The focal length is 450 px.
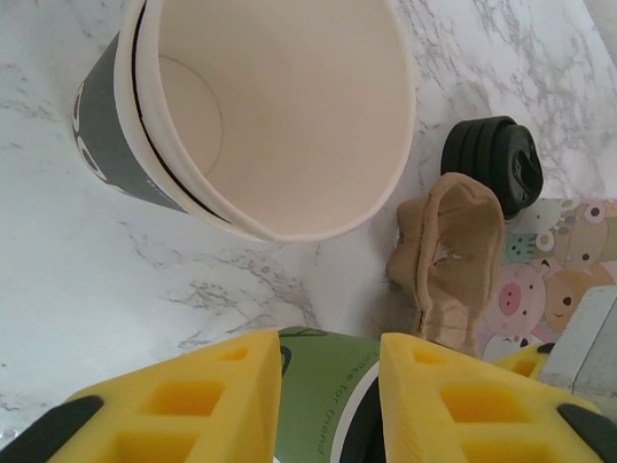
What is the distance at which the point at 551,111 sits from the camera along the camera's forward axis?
0.515m

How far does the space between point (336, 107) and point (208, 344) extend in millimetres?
149

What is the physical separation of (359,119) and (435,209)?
0.151 meters

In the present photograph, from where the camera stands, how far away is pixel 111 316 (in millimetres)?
212

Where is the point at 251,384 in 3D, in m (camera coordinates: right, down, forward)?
(-0.009, 0.023, 0.070)

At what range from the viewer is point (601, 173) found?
643mm

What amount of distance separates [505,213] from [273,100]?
0.257 metres

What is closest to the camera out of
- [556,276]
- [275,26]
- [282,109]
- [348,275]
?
[275,26]

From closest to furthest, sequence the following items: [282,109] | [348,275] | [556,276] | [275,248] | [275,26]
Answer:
[275,26] → [282,109] → [275,248] → [348,275] → [556,276]

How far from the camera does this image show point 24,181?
18.6 centimetres

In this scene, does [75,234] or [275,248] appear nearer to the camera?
[75,234]

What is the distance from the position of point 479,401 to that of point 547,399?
0.010m

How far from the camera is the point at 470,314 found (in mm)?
333

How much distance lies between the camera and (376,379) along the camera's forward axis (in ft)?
0.575

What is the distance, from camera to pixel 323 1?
13.7cm

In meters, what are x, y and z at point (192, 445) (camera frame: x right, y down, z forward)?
(-0.015, 0.027, 0.058)

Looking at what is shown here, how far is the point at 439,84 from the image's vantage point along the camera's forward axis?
1.202 feet

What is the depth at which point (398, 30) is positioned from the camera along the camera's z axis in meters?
0.139

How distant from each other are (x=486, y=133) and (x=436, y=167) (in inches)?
1.89

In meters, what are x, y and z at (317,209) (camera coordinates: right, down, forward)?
(0.003, -0.007, 0.146)

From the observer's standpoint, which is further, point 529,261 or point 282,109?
point 529,261

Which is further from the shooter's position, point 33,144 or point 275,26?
point 33,144
